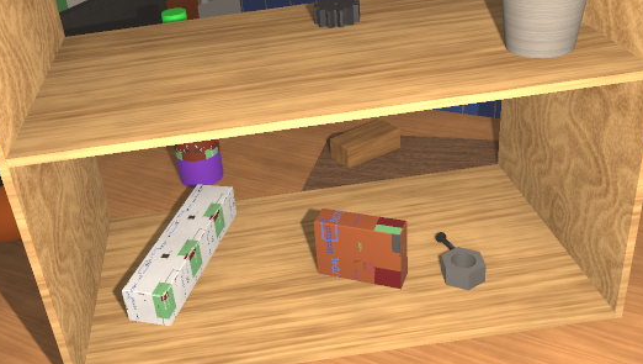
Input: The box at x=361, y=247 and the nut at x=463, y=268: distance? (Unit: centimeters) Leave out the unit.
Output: 10.1
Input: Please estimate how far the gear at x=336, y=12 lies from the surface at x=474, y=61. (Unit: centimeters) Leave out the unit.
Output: 15.8
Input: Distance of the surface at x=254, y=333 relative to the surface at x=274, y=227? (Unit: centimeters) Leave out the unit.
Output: 17.4
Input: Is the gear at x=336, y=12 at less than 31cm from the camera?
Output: No.
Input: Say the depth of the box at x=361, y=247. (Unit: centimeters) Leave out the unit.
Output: 70.4
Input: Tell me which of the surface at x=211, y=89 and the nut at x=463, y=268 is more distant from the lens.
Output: nut at x=463, y=268
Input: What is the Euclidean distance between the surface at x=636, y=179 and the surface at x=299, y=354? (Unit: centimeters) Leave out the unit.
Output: 32.2
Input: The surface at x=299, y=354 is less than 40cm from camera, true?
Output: No.
